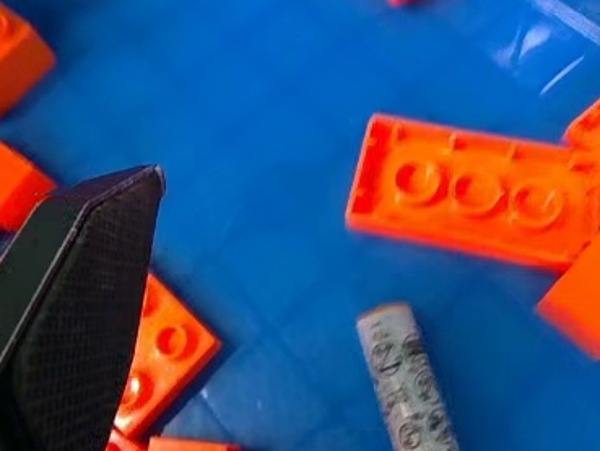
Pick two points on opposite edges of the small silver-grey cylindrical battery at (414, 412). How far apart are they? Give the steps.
Actual size ≈ 1.4 cm
Endpoints: (385, 423), (444, 403)
Size in the image = √((444 - 385)² + (423 - 403)²) = 62 px
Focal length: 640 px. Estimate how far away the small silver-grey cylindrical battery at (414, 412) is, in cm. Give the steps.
Depth = focal length · actual size / size in the image = 640 · 1.4 / 62 = 14.5 cm
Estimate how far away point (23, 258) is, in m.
0.069
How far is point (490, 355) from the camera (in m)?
0.155
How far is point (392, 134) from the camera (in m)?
0.176
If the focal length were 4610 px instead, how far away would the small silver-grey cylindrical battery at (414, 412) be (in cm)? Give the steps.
Depth = focal length · actual size / size in the image = 4610 · 1.4 / 62 = 104.1 cm
